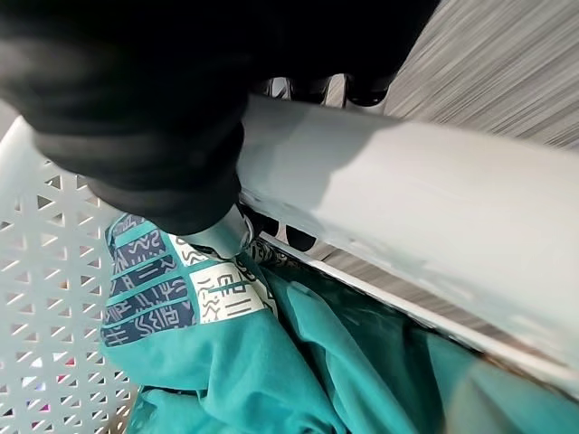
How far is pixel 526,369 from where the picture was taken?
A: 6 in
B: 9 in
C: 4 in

C

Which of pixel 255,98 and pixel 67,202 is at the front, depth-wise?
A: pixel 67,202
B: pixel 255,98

B

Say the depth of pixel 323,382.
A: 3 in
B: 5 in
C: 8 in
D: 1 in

B

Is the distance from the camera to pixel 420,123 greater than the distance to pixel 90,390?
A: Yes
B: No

B

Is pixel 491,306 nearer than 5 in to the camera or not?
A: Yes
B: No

A

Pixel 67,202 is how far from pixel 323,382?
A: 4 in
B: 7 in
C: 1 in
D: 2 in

B

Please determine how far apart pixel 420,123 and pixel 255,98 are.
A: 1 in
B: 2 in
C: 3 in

B

